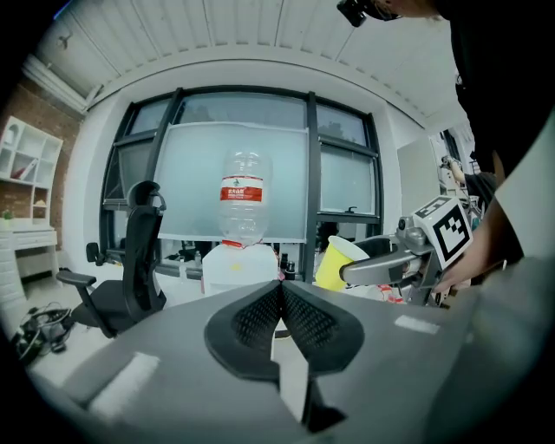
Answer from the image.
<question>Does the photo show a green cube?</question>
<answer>No</answer>
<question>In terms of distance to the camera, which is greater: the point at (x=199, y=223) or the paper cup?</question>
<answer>The point at (x=199, y=223)</answer>
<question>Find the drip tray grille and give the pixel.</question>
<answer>Not in the image</answer>
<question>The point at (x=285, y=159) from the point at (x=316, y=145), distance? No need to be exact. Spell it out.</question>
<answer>Thirty-five centimetres</answer>
